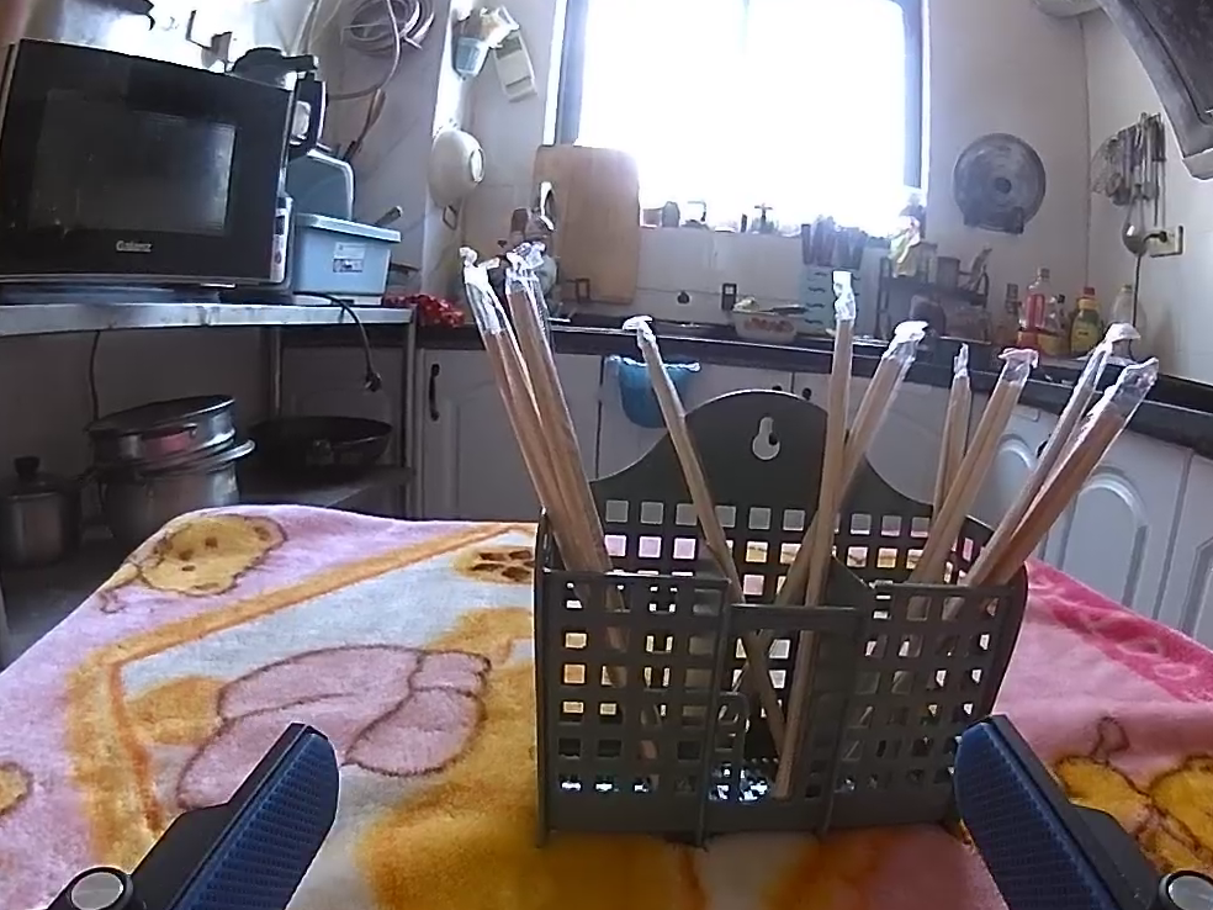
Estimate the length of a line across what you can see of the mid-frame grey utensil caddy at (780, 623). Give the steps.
Real size ~ 17.7 cm
Opposite edges: (776, 392), (785, 831)
Size in pixels = sqrt((785 - 776)**2 + (831 - 392)**2) = 439 px
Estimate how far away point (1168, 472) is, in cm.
81.1
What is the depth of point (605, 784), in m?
0.271
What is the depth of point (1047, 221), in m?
1.897
